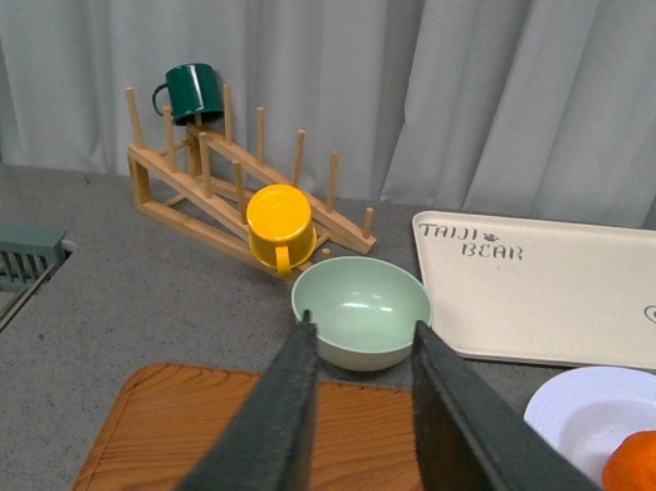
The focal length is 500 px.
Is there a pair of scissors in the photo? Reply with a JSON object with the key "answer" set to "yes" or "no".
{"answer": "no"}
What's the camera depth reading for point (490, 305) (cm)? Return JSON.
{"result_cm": 58.7}
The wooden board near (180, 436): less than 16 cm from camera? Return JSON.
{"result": false}
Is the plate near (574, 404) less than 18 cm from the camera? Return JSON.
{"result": false}
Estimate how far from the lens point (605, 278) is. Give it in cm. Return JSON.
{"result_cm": 65.5}
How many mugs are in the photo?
There are two mugs.
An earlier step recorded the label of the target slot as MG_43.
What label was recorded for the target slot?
MG_43
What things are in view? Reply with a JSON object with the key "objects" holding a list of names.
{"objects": ["wooden rack", "mugs", "pale green bowl", "cream board with lettering", "brown wooden board", "white plate", "round orange item", "grey-green slotted object", "grey curtain", "gripper fingers"]}
